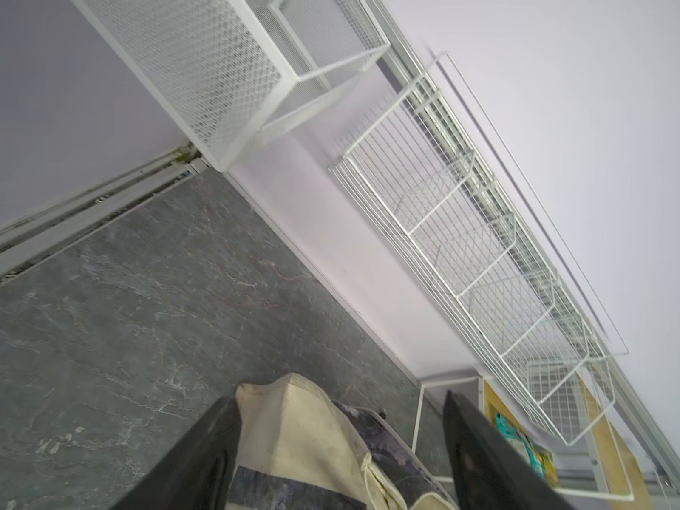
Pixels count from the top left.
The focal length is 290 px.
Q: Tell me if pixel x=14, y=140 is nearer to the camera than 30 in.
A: Yes
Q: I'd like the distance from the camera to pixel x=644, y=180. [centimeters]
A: 38.7
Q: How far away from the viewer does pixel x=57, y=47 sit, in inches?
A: 9.3
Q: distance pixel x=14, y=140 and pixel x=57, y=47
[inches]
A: 4.3
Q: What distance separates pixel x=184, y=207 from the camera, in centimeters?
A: 49.8
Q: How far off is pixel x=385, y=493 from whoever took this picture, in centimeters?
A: 25.8
